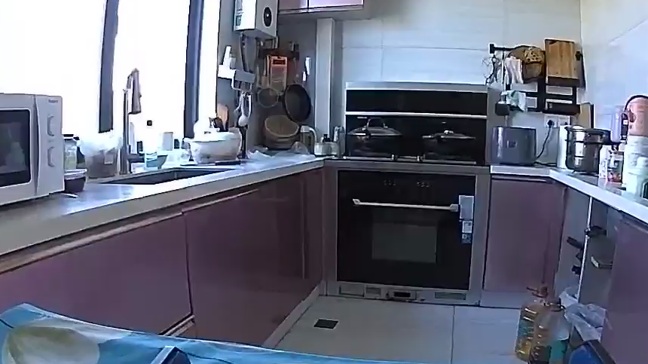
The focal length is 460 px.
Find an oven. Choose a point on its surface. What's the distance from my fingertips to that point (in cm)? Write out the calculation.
Where the fingertips would meet: pixel (381, 349), depth ≈ 12.9 cm
Oven: pixel (405, 225), depth ≈ 253.3 cm
Ahead = object depth - fingertip depth = 253.3 - 12.9 = 240.4 cm
Right of the fingertips ≈ 15.2 cm
Down from the fingertips ≈ -1.7 cm
Distance = √(ahead² + right² + down²) = √(240.4² + 15.2² + (-1.7)²) = 240.9 cm
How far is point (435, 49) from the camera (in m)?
2.855
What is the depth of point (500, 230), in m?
2.447
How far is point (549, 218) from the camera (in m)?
2.388
